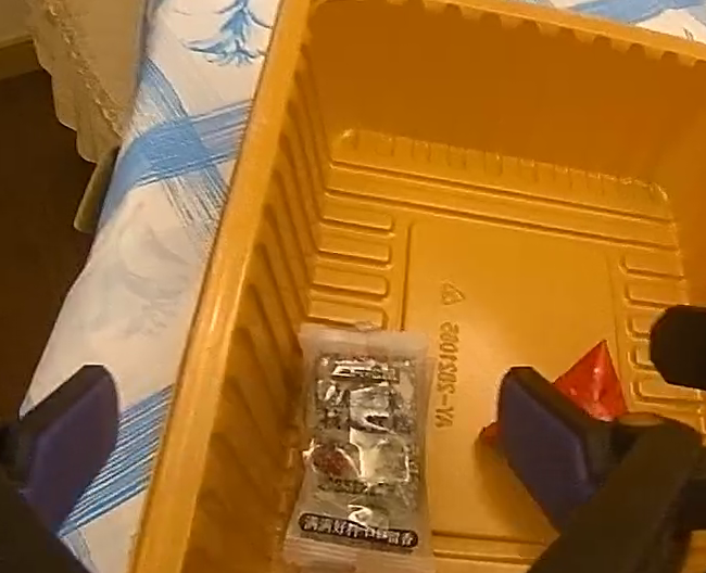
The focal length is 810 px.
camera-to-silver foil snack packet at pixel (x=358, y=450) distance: 0.245 m.
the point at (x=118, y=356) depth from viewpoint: 0.280 m.
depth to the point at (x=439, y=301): 0.307 m.
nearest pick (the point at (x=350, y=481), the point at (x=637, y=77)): The point at (x=350, y=481).
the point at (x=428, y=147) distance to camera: 0.350 m.
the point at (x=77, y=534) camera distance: 0.238 m.
